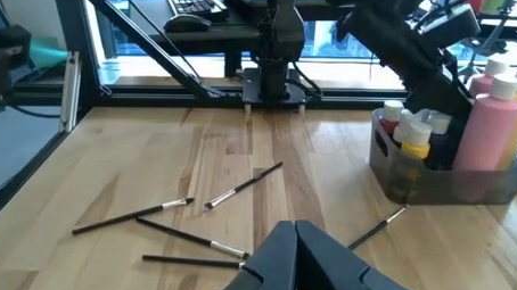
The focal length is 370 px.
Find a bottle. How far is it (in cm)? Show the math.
Position in the image: (497, 108)
Endpoints: (475, 170), (509, 75)
Size in pixels = √((509 - 475)² + (170 - 75)²) = 101 px
Physical size ≈ 11.8 cm
Distance = focal length × physical size / size in pixels = 370 × 11.8 / 101 = 43.2 cm
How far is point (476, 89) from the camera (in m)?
0.46
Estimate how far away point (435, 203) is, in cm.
48.8
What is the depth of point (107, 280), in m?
0.37
